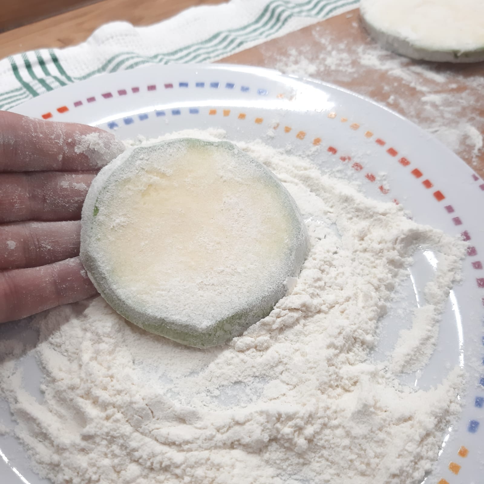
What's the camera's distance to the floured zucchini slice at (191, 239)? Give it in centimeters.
26.8 cm
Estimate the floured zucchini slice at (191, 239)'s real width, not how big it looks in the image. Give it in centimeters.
8.6 cm
